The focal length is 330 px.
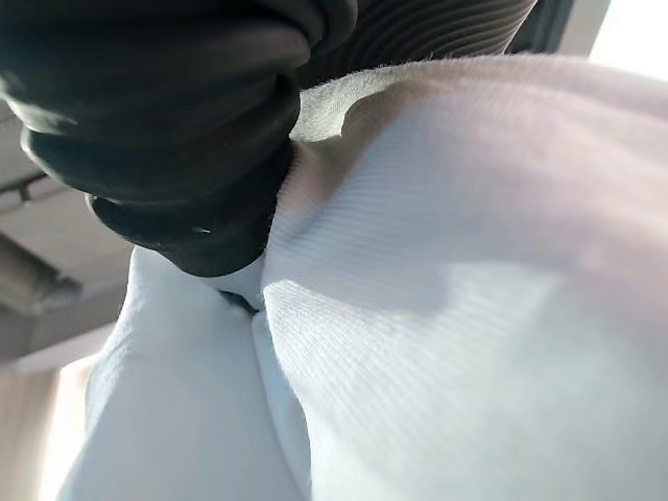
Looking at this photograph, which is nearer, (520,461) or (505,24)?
(520,461)

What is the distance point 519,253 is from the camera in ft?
0.23

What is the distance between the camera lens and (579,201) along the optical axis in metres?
0.08

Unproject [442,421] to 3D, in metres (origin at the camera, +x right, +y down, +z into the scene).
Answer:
(0.029, 0.037, 0.079)

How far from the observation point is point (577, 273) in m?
0.08

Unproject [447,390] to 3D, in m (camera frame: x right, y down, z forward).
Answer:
(0.031, 0.030, 0.081)

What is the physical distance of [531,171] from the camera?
0.280 ft

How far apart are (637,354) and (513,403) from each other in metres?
0.03

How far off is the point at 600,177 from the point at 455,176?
0.03 metres

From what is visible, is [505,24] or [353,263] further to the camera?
[505,24]

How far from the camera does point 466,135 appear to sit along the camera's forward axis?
0.300 ft

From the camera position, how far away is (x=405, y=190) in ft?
0.25

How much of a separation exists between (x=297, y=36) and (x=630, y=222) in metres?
0.09

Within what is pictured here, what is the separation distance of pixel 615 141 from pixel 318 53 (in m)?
0.07

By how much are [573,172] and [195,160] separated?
0.09m

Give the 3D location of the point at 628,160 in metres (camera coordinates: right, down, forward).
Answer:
(0.068, -0.023, 0.072)

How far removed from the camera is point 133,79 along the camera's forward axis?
0.176 ft

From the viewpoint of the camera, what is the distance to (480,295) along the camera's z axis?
0.209 feet

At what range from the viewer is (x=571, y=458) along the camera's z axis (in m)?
0.07

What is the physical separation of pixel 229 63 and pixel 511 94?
64mm
